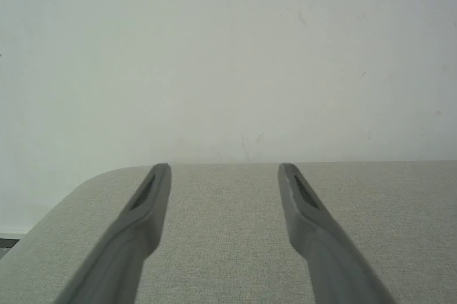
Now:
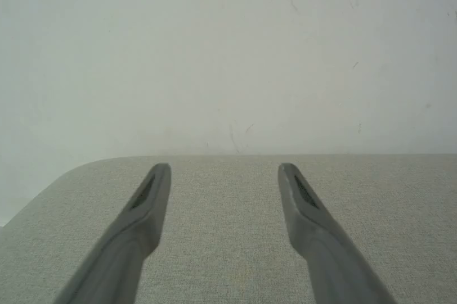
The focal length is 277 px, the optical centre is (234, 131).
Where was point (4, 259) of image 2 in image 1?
[30, 262]
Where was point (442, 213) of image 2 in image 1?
[451, 218]
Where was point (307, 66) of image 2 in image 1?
[316, 76]
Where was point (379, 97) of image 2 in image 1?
[388, 105]
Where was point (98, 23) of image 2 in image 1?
[115, 39]
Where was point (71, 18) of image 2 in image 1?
[90, 35]
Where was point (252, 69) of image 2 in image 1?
[262, 80]
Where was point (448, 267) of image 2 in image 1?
[455, 271]
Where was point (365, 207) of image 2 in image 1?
[374, 213]
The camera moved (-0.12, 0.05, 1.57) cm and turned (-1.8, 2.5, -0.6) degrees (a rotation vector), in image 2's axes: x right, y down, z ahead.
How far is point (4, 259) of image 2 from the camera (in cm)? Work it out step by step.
Same point in image 1: (30, 262)
Lens distortion: too large to triangulate
Depth by eye ≈ 29.1 cm
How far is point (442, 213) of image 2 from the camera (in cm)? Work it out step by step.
Same point in image 1: (451, 218)
Lens distortion: too large to triangulate
Depth by eye ≈ 27.3 cm
